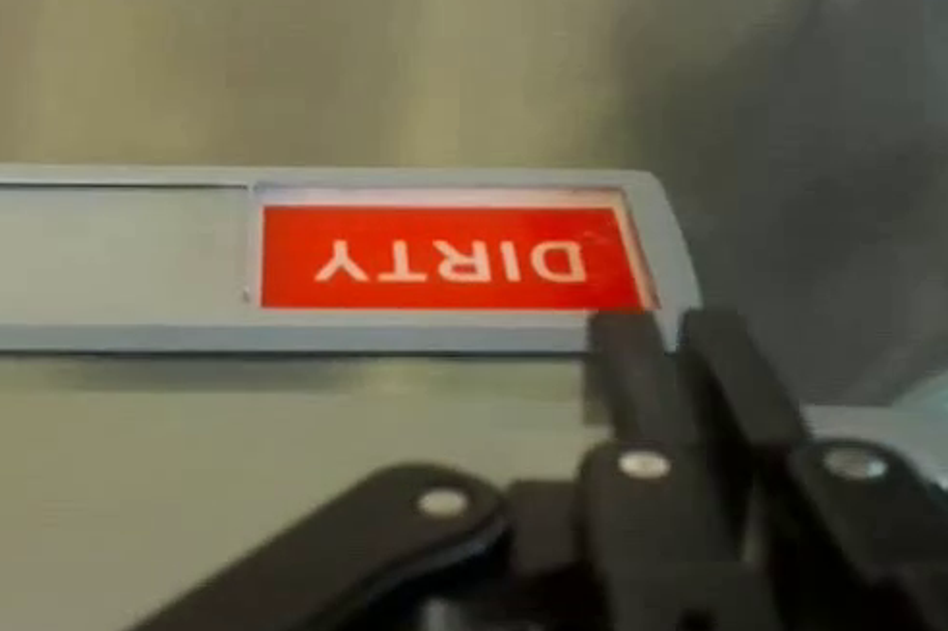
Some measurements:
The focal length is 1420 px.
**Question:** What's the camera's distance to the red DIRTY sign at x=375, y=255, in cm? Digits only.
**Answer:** 28.5

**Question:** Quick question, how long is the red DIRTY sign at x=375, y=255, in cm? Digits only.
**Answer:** 7.7

